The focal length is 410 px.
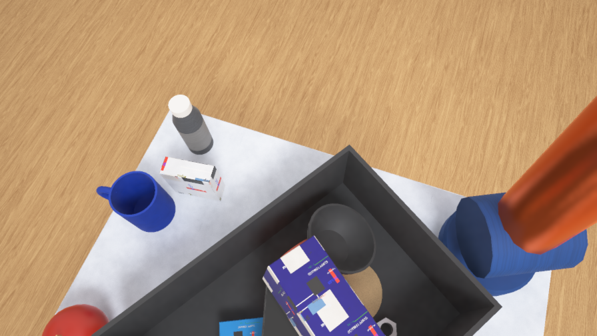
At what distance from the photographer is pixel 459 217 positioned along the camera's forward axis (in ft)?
1.74

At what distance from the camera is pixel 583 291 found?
1.44 m

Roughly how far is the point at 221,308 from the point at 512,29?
1927 mm

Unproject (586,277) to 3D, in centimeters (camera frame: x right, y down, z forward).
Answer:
(102.5, 39.1, 145.6)

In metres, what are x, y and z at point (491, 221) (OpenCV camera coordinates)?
(0.216, 0.060, 0.457)

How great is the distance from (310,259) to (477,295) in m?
0.21

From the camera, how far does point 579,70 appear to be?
71.09 inches

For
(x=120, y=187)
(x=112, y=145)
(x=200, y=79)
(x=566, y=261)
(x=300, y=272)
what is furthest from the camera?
(x=200, y=79)

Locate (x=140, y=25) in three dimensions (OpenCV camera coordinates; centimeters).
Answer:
(-76.6, -69.2, 198.7)

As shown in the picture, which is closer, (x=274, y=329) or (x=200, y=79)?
(x=274, y=329)

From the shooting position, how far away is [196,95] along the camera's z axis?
1.81 metres

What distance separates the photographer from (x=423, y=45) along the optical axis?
188.6 cm

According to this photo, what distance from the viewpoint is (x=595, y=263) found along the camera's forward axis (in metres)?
1.48

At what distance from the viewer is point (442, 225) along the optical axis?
61.6cm

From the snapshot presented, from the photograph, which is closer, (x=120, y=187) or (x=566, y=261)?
(x=566, y=261)

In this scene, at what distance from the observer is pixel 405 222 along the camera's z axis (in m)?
0.53

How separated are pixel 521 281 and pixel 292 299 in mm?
332

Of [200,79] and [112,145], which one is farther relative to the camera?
[200,79]

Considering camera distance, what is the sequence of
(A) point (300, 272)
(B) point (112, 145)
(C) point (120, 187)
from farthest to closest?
(B) point (112, 145), (C) point (120, 187), (A) point (300, 272)

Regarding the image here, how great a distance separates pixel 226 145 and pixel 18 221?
137.0 centimetres

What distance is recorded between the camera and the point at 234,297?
58.1cm

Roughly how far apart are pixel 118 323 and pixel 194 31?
173.9 cm

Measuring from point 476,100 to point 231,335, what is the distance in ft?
5.18
